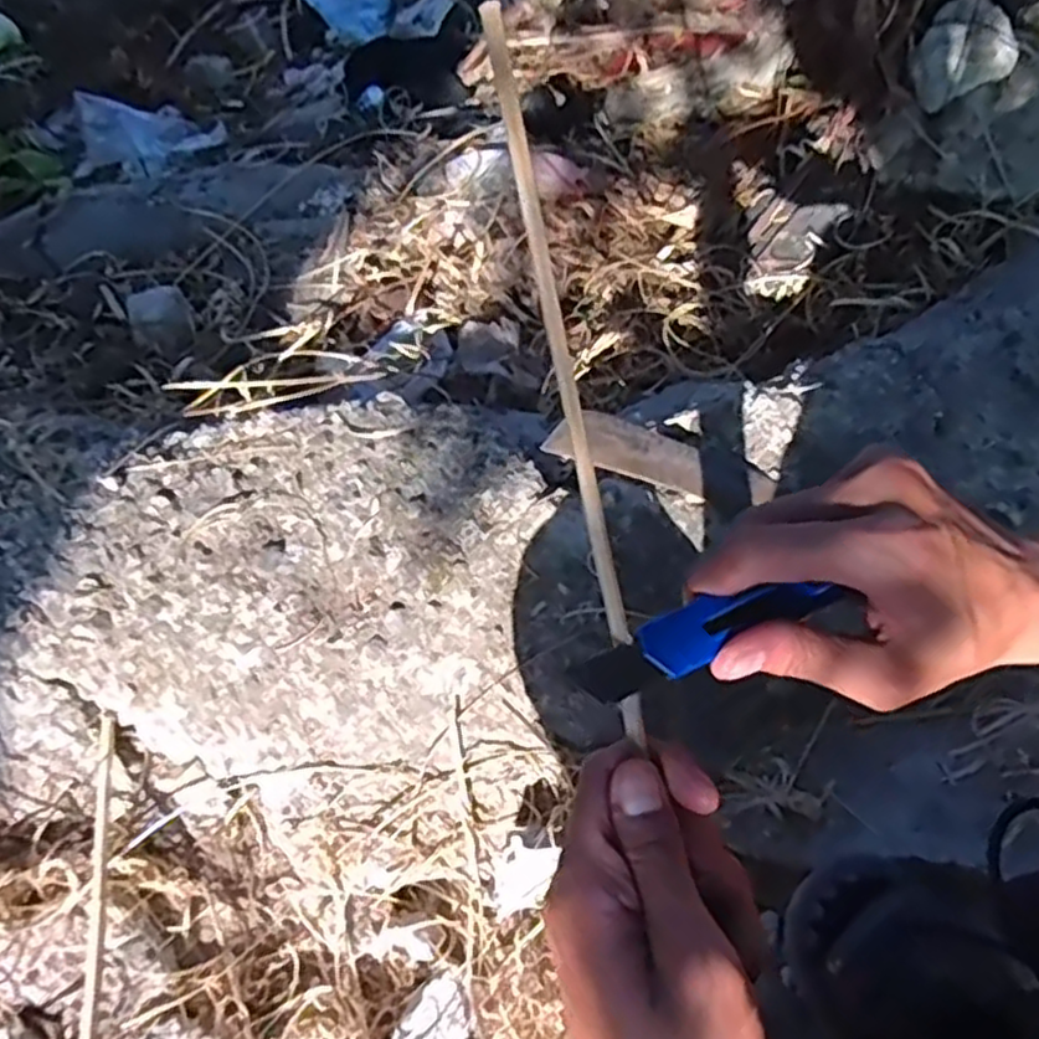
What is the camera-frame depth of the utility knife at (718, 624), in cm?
30.3
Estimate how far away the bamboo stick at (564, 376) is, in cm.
28.5
